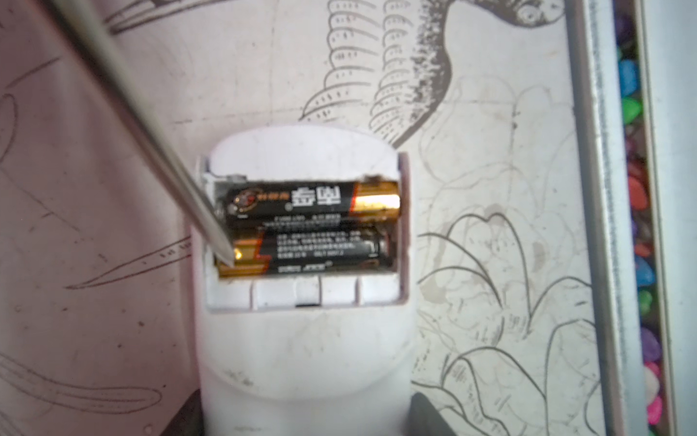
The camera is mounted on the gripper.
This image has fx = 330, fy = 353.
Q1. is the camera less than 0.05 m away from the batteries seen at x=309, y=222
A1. No.

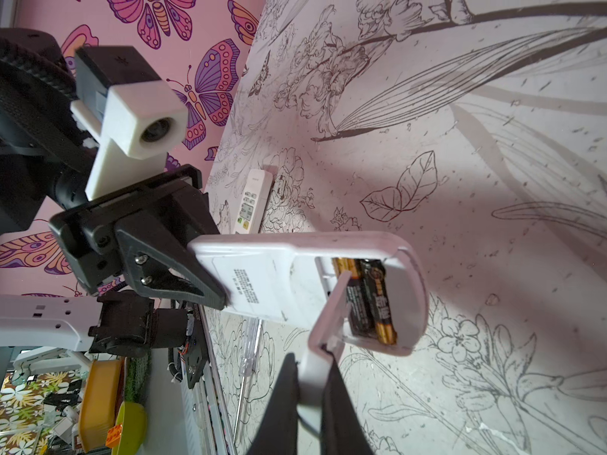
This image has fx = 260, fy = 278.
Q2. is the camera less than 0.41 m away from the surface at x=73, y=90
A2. Yes.

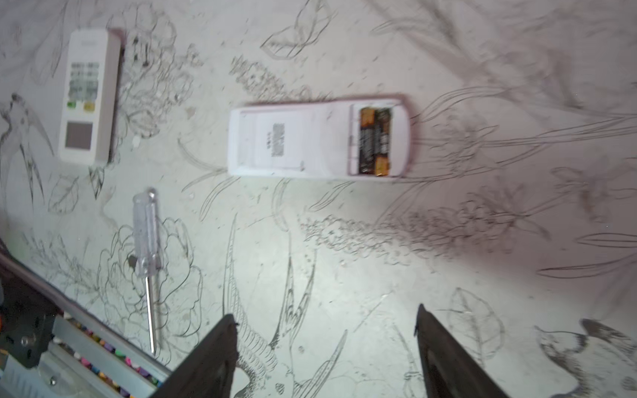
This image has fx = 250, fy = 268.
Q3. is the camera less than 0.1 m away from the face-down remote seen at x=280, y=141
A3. No.

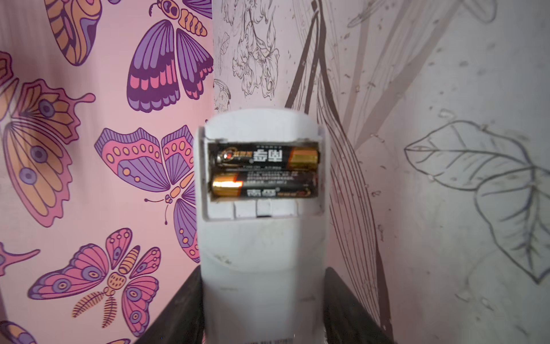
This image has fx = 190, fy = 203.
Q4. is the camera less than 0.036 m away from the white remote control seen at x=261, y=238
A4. No.

